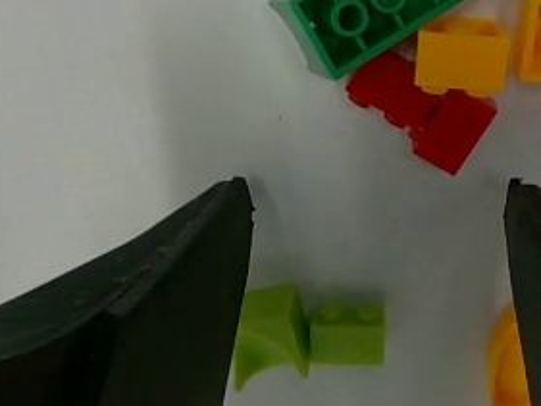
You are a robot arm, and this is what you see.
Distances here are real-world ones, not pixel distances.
the point at (x=226, y=151)–the point at (x=499, y=312) distance	68 millimetres
the point at (x=397, y=164) distance from lens	151 millimetres
the point at (x=343, y=183) z-depth	155 millimetres
